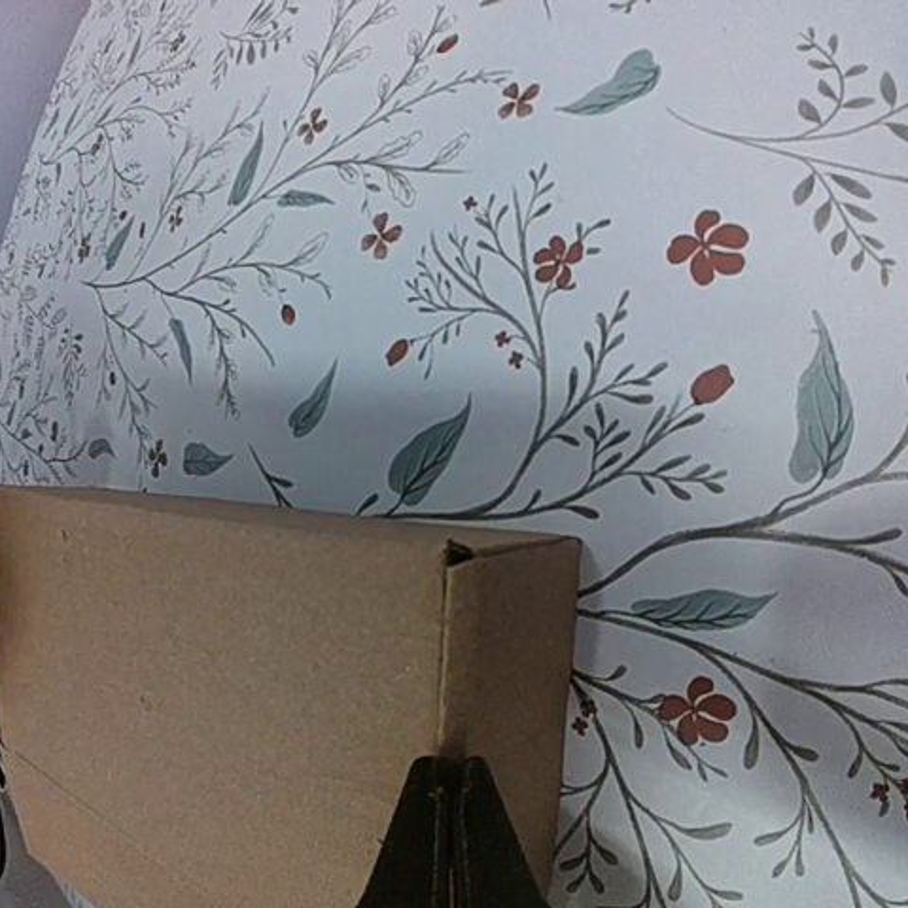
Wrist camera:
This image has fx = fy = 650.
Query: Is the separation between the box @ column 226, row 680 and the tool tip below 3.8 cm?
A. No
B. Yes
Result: A
